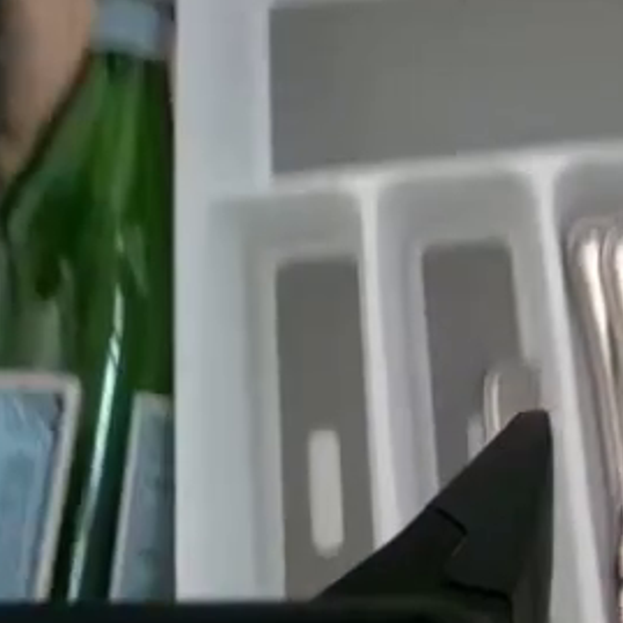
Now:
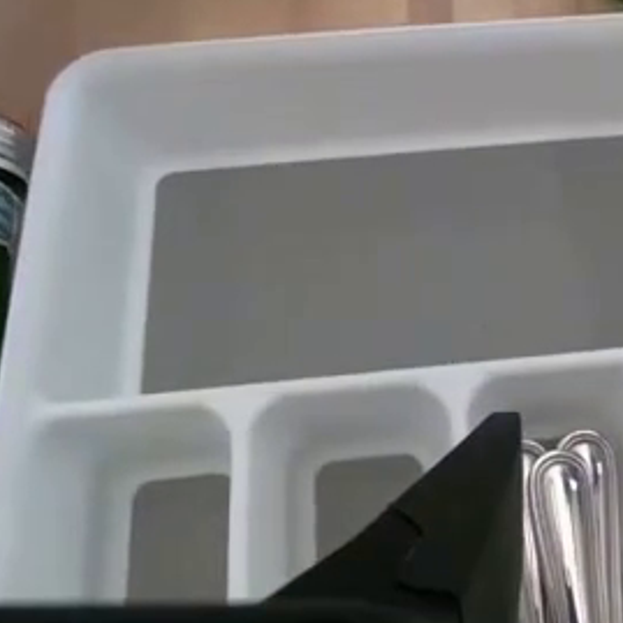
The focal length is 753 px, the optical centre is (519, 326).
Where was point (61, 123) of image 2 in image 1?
out of view
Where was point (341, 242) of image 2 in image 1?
[433, 63]
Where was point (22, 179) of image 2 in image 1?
[170, 5]
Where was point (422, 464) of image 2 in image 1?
[510, 249]
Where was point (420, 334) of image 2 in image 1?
[504, 142]
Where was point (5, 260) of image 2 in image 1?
[166, 73]
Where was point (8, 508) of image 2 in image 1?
[196, 269]
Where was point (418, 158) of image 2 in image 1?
out of view
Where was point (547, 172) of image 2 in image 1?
out of view
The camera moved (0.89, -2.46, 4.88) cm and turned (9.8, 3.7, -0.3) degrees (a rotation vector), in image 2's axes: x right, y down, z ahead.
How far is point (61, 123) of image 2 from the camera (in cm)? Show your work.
In image 1: out of view, so can't triangulate
Estimated depth ≈ 24.1 cm
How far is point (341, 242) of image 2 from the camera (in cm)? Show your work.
In image 1: (433, 63)
Lens distortion: small
With the camera's turn undone = (433, 63) rotated by (-9.8, -3.7, 0.3) degrees = (389, 198)
Shift in x = 389 - 341 = 48 px
Pixels from centre = 389 - 519 = -130 px
Depth = (focal length * move right - pixels from centre * move ahead) / shift = (753 * 0.89 - (-130) * 4.88) / 48 = (670.17 - (-634.4)) / 48 = 1304.57 / 48 = 27.2 cm
